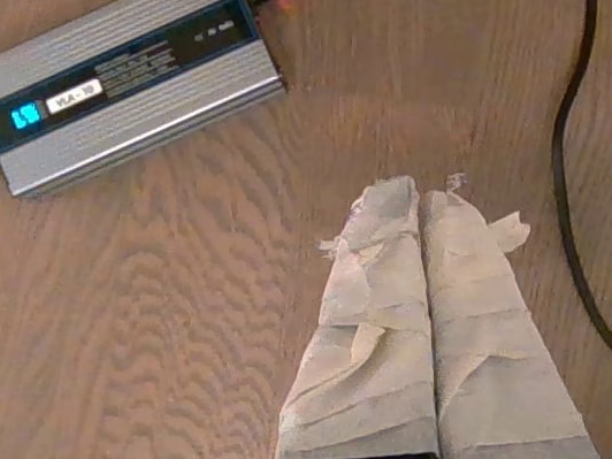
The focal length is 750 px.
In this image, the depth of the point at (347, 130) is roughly 581 mm.
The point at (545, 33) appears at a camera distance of 567 mm.
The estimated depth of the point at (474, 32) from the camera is 572 mm.
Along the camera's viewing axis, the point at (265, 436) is 584 mm out.
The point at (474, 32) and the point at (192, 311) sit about 309 mm from each other.
